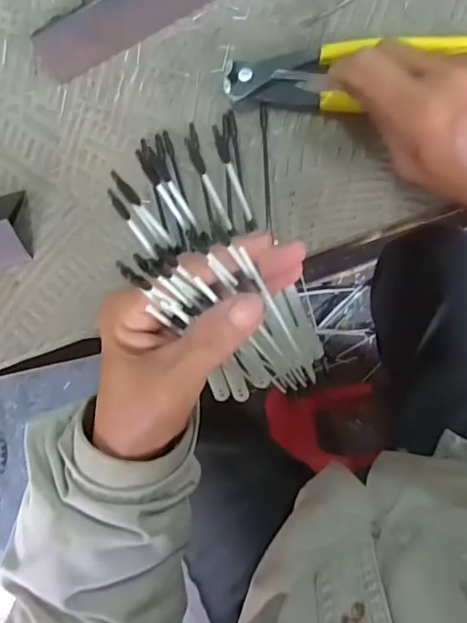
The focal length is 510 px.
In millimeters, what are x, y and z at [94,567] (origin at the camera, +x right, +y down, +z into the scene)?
(-66, 120, 263)

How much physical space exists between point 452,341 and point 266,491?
23.2 centimetres

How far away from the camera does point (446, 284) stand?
52.3cm

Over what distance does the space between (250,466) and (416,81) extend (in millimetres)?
422

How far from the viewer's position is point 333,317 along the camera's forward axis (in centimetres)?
110.4

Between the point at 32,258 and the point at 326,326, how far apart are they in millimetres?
832

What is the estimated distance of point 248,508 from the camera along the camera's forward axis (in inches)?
19.98

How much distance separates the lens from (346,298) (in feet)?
3.613

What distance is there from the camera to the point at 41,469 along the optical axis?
0.272 meters

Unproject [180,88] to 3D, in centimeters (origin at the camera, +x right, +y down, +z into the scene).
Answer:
(-3.6, -15.2, 32.9)

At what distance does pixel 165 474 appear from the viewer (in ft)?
0.884

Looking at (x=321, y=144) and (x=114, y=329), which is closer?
(x=114, y=329)

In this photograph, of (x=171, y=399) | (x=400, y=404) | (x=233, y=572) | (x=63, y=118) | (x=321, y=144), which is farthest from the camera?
(x=400, y=404)

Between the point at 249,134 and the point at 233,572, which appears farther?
the point at 233,572

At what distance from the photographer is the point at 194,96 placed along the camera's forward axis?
32.7cm

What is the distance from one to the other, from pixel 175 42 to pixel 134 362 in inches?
9.03

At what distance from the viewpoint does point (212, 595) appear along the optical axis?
0.520 meters

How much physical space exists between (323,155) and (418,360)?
30.0cm

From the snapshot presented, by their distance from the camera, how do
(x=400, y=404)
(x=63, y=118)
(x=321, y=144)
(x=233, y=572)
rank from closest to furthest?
(x=321, y=144)
(x=63, y=118)
(x=233, y=572)
(x=400, y=404)

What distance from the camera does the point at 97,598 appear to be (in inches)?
10.74

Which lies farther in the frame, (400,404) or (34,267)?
(400,404)

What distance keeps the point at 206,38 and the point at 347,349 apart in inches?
33.23

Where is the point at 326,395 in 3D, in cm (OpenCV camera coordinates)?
(16.6, 14.6, 95.4)
